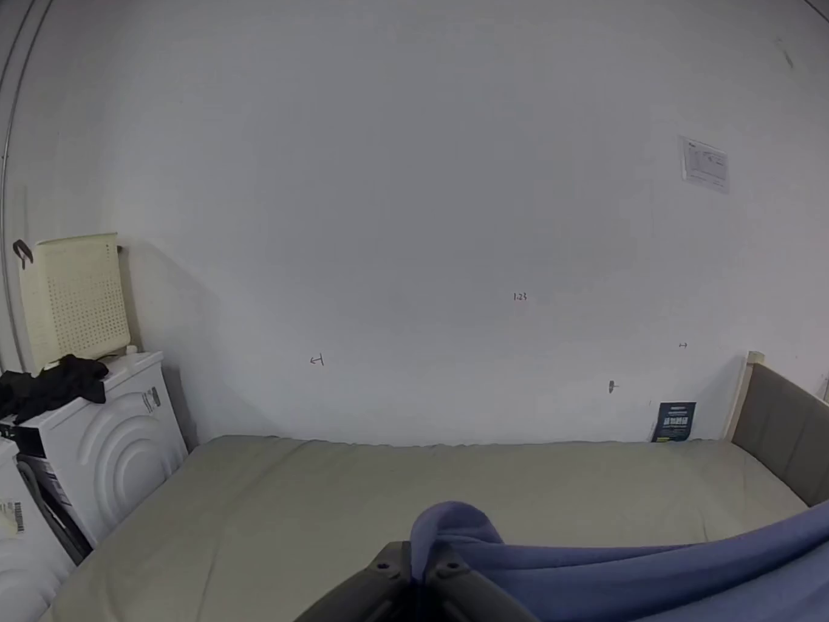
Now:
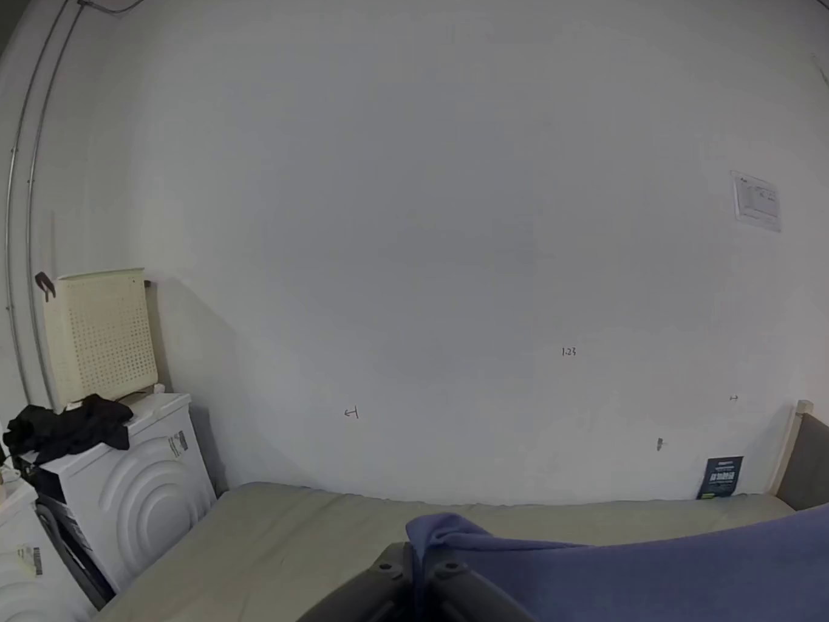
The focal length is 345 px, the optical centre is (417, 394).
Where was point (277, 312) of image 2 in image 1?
[246, 267]
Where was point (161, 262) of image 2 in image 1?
[134, 227]
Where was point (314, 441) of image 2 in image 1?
[281, 391]
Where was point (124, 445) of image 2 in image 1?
[100, 399]
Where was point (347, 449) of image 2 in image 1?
[313, 396]
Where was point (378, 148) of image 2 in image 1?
[343, 113]
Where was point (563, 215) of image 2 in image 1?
[514, 172]
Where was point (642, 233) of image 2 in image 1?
[589, 190]
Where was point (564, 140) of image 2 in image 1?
[517, 105]
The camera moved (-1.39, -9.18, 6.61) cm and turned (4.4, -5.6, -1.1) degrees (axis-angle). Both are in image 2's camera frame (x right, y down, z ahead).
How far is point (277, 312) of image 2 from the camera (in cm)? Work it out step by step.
In image 1: (246, 267)
Lens distortion: too large to triangulate
Depth ≈ 101.5 cm
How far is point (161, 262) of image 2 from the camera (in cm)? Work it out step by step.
In image 1: (134, 227)
Lens distortion: too large to triangulate
Depth ≈ 104.0 cm
